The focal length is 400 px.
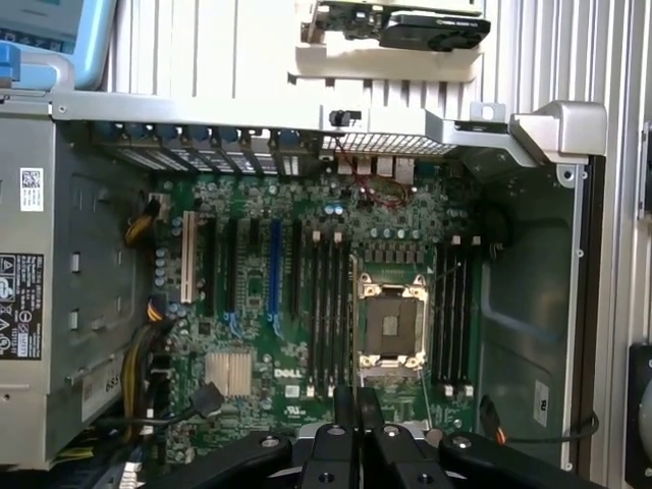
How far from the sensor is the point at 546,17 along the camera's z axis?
426 millimetres

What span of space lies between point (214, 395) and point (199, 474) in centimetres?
27.2

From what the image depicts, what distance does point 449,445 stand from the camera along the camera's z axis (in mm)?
99

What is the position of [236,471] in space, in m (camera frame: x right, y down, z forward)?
(-0.020, 0.049, 0.088)

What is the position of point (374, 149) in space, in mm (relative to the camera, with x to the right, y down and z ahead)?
(43, -88, 355)

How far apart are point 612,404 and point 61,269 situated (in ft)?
1.80

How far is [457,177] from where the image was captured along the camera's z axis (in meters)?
0.40

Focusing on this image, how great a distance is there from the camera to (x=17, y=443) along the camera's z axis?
9.43 inches

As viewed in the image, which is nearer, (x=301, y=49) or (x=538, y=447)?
(x=538, y=447)

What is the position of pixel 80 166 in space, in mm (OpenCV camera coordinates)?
(-163, -55, 264)

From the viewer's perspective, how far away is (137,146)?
281mm

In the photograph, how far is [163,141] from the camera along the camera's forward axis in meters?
0.28

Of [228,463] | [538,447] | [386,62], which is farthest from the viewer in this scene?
[386,62]

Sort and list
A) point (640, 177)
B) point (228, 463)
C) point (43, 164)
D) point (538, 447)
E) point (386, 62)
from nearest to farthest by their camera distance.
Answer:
point (228, 463)
point (43, 164)
point (538, 447)
point (386, 62)
point (640, 177)

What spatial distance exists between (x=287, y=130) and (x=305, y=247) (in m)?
0.15

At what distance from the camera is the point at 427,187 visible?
40.1cm

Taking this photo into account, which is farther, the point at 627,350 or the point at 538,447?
the point at 627,350

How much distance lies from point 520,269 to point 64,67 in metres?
0.38

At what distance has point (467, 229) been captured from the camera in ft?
1.33

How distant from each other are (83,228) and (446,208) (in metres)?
0.32

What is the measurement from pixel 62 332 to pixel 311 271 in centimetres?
21.3

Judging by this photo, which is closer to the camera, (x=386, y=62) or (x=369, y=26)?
(x=369, y=26)

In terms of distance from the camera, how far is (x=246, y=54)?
40.8cm
